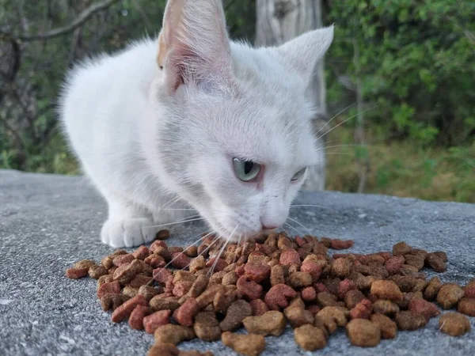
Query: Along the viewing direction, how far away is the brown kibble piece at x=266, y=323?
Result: Roughly 238 millimetres
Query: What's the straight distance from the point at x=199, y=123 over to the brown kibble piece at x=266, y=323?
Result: Roughly 91 millimetres
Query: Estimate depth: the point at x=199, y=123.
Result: Roughly 281 millimetres
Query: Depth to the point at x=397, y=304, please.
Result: Roughly 250 millimetres
